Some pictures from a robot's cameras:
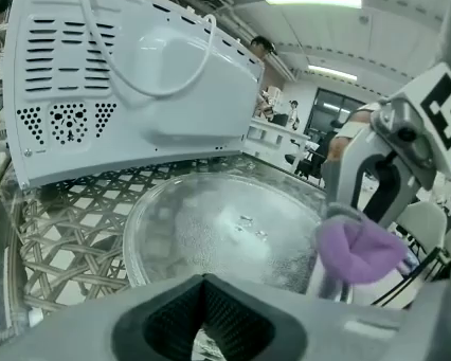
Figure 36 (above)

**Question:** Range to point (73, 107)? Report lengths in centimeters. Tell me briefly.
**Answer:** About 12.4cm.

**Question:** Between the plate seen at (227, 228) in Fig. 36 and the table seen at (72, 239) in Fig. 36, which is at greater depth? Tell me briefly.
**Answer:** The plate.

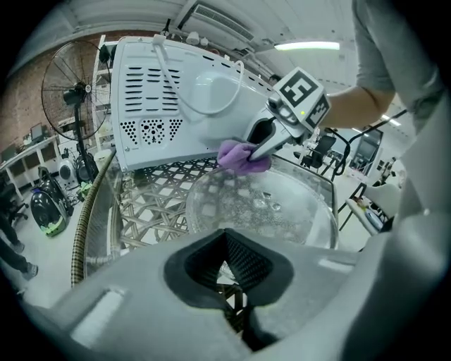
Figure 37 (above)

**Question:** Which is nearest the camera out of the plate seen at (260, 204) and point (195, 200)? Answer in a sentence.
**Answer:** It's point (195, 200).

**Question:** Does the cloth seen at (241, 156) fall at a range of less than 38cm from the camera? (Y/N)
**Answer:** Y

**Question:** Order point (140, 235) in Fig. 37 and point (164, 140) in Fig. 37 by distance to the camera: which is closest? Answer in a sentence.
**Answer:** Point (140, 235) in Fig. 37 is closer to the camera.

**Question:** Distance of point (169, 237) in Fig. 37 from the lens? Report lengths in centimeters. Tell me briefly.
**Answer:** About 11.4cm.

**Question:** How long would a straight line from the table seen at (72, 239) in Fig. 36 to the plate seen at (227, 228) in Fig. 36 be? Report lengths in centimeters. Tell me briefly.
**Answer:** Close to 17.6cm.

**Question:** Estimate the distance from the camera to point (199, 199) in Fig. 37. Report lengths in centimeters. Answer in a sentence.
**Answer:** I'd say 17.0cm.

